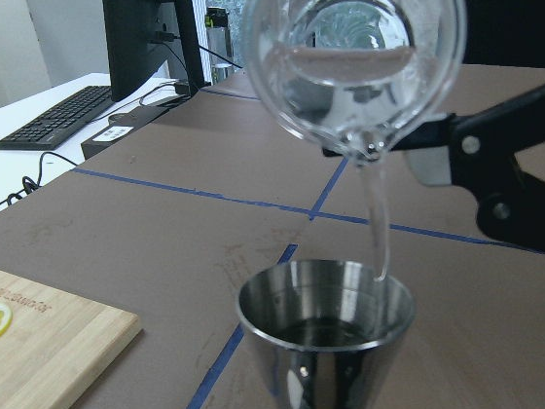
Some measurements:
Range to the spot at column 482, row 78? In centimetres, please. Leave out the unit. 103.6
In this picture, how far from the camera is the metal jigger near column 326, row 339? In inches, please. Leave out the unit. 4.9
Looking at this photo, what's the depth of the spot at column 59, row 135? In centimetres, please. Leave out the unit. 107.4
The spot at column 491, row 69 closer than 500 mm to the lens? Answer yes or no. no
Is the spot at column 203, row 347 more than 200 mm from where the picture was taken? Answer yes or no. yes
